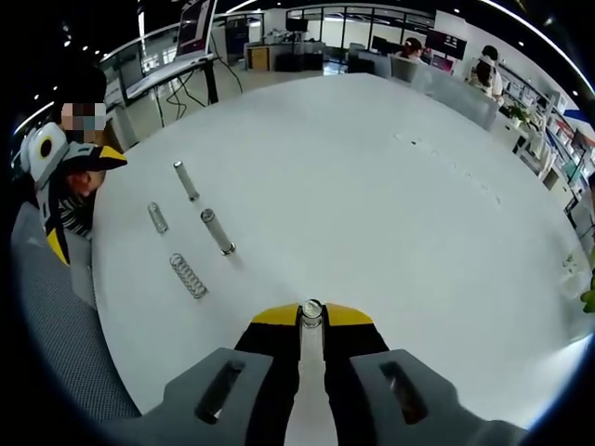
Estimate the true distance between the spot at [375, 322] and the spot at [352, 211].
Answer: 12.3 cm
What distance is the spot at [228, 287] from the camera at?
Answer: 16.3 cm
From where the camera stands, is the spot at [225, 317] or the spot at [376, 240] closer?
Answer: The spot at [225, 317]
